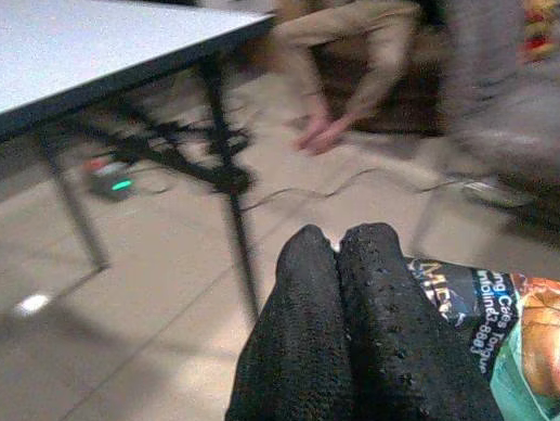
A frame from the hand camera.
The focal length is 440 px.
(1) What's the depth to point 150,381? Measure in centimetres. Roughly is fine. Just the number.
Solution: 96
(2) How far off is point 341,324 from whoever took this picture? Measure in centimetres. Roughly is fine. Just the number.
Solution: 7
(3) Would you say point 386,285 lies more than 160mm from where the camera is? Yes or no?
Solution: no
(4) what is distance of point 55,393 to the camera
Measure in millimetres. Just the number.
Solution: 940
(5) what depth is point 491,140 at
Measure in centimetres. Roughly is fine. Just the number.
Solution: 91
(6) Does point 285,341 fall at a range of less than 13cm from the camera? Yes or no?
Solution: yes
